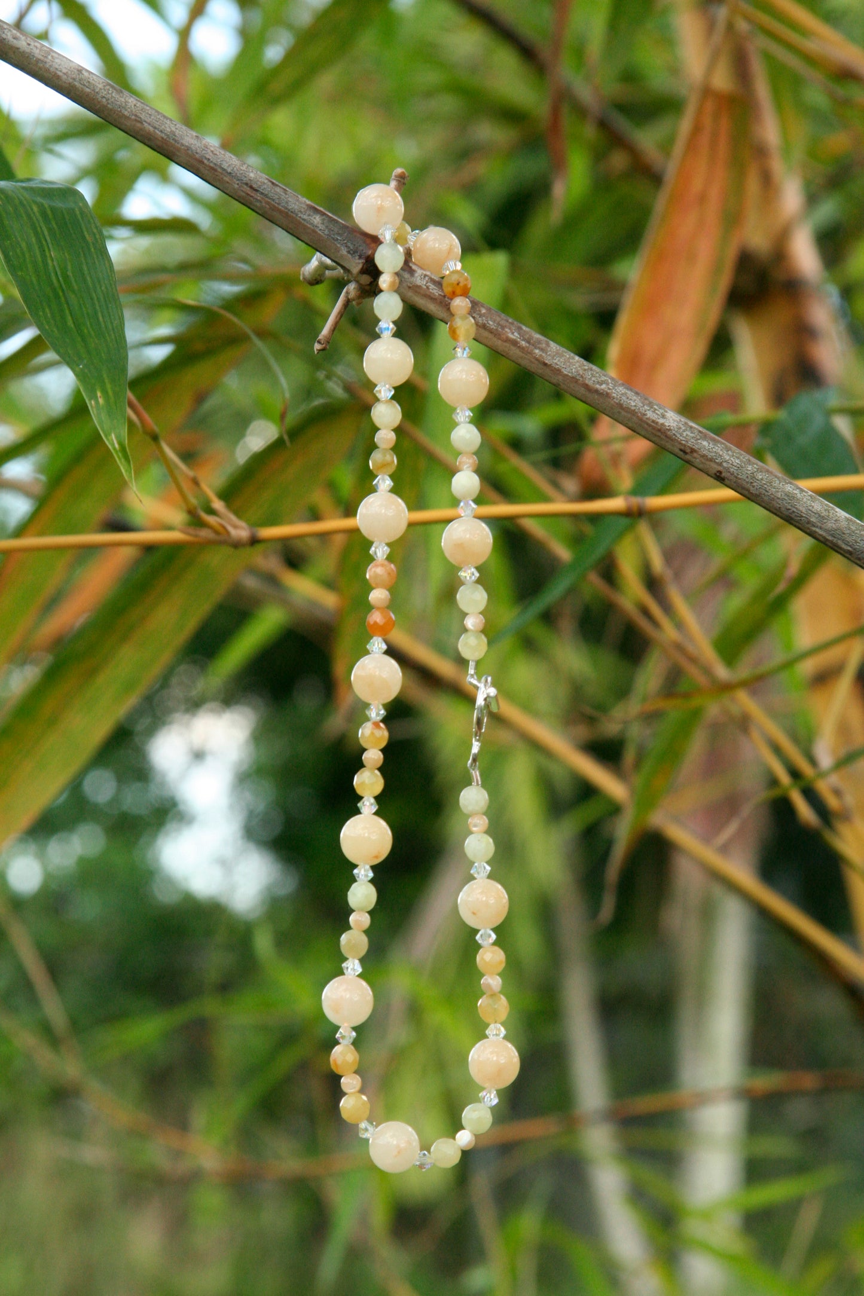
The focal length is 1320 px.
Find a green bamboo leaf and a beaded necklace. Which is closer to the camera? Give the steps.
Green bamboo leaf: at (594, 546), depth ≈ 31.7 cm
Beaded necklace: at (384, 690), depth ≈ 27.3 cm
Comparison: 27.3 < 31.7
Answer: beaded necklace
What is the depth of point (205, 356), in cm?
37.2
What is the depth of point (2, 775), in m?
0.340
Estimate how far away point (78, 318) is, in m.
0.237
